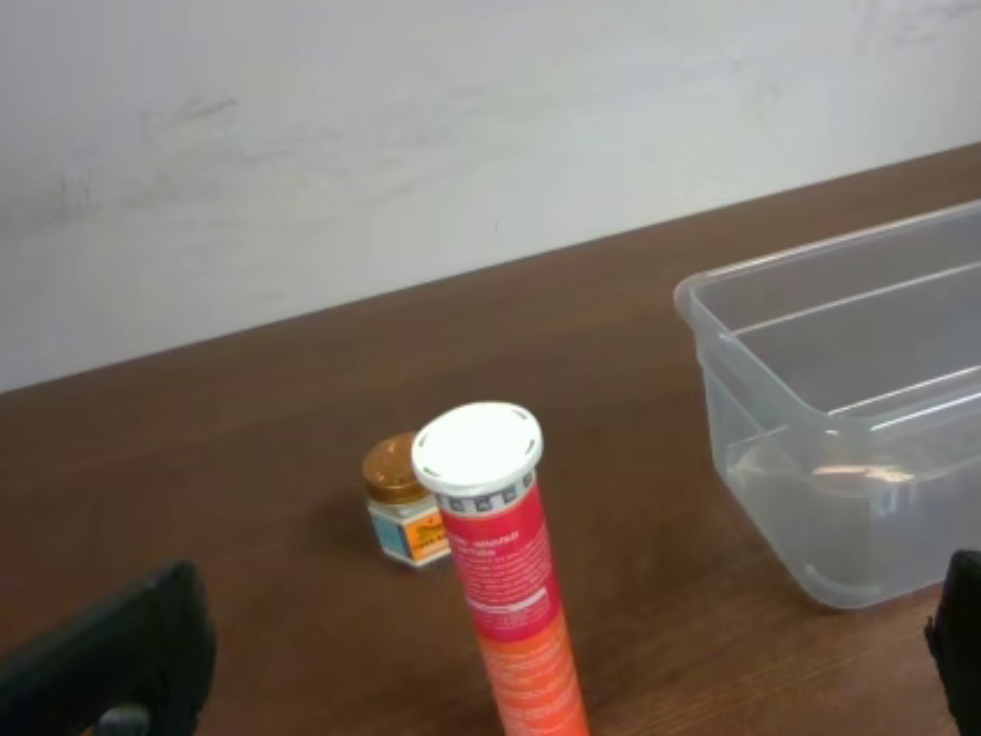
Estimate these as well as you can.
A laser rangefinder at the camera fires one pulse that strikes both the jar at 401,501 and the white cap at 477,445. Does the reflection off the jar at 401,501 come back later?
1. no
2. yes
2

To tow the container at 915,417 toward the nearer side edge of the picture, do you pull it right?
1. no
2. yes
2

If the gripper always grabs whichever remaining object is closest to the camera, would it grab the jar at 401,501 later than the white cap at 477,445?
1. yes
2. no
1

